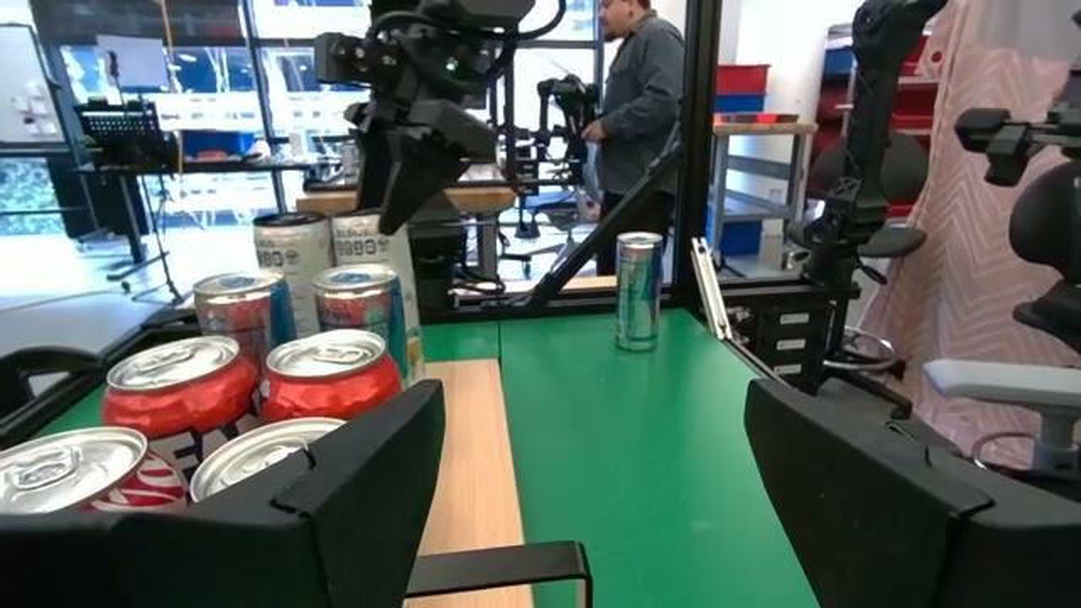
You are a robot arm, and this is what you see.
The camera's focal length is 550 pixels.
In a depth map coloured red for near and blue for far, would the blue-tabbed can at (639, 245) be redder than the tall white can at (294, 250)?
No.
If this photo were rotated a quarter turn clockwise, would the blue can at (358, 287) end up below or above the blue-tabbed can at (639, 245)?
Above.
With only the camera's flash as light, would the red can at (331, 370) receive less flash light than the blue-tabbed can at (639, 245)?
No.
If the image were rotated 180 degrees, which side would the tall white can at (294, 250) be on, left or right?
Right.
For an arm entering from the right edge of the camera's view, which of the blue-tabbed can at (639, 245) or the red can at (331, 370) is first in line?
The blue-tabbed can.
